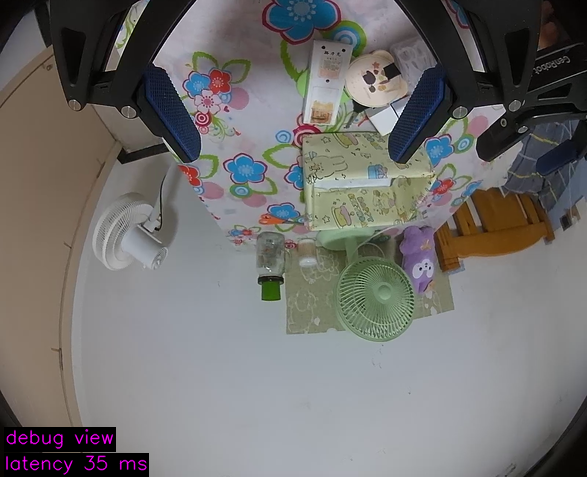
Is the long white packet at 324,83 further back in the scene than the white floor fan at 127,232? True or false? False.
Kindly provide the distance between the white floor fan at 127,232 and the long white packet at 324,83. About 72.5 centimetres, straight-line.
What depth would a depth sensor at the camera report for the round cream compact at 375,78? Looks like 22.1 centimetres.
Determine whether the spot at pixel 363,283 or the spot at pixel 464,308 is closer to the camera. The spot at pixel 363,283 is closest.
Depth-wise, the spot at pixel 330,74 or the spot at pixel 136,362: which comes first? The spot at pixel 330,74 is closer to the camera.
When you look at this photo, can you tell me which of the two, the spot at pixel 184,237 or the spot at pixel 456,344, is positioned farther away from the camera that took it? The spot at pixel 184,237, by depth.
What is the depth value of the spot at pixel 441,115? Estimated at 6.5 centimetres.
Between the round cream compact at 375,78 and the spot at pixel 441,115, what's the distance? They're about 21.3 centimetres apart.
